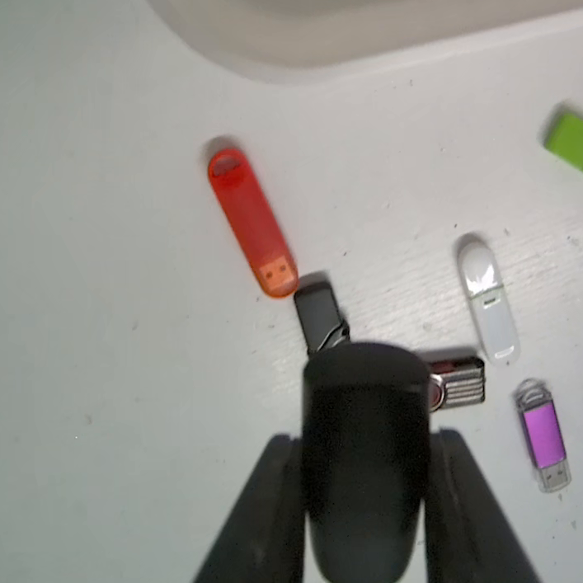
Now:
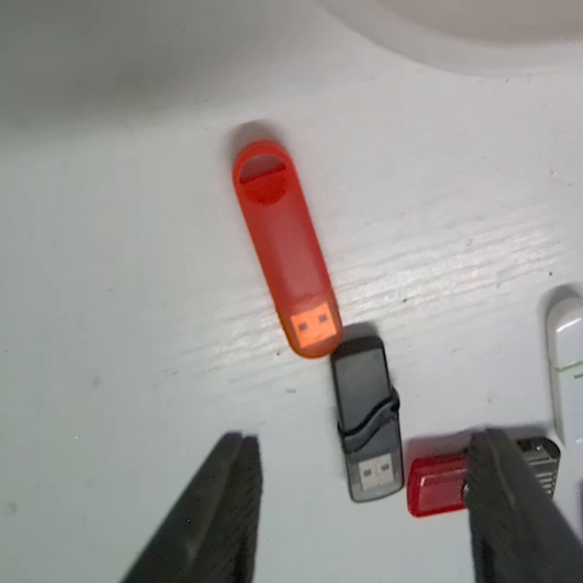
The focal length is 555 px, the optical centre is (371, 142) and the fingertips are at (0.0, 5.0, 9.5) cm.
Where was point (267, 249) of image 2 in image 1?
[237, 222]
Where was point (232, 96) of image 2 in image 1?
[202, 120]
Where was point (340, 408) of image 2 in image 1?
[306, 337]
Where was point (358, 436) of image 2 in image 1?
[320, 355]
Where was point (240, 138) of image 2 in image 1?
[211, 148]
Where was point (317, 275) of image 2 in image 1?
[274, 238]
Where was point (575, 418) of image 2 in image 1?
[492, 336]
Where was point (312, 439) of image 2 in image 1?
[290, 362]
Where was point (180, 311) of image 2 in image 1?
[185, 272]
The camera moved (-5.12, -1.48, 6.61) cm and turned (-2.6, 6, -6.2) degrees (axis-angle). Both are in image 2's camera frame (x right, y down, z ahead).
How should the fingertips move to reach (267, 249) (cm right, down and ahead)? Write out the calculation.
Same point in image 1: (237, 222)
Lens distortion: small
Without the rotation = (237, 222) rotated by (2.6, -6, 6.2) degrees = (168, 180)
Parallax in x = 168 - 267 = -99 px
Pixels from centre = 168 - 371 = -203 px
Depth = (focal length × move right - pixels from centre × move ahead) / parallax = (555 × (-5.12) - (-203) × 6.61) / (-99) = (-2841.6 - (-1341.83)) / (-99) = -1499.77 / (-99) = 15.1 cm
Right of the camera ≈ -2.9 cm
Down from the camera ≈ 2.7 cm
Offset = (right, down, depth) - fingertips = (-2.9, 2.7, 15.1) - (0.0, 5.0, 9.5) = (-2.9, -2.3, 5.6) cm
Between the fingers? no
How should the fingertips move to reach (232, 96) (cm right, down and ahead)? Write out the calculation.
Same point in image 1: (202, 120)
Lens distortion: small
Without the rotation = (202, 120) rotated by (2.6, -6, 6.2) degrees = (140, 71)
Parallax in x = 140 - 232 = -92 px
Pixels from centre = 140 - 371 = -231 px
Depth = (focal length × move right - pixels from centre × move ahead) / parallax = (555 × (-5.12) - (-231) × 6.61) / (-92) = (-2841.6 - (-1526.91)) / (-92) = -1314.69 / (-92) = 14.3 cm
Right of the camera = (x - centre x) × depth / focal length = (232 - 371) × 14.3 / 555 = -3.6 cm
Down from the camera = (y - centre y) × depth / focal length = (96 - 142) × 14.3 / 555 = -1.2 cm
Offset = (right, down, depth) - fingertips = (-3.6, -1.2, 14.3) - (0.0, 5.0, 9.5) = (-3.6, -6.2, 4.8) cm
Between the fingers? no
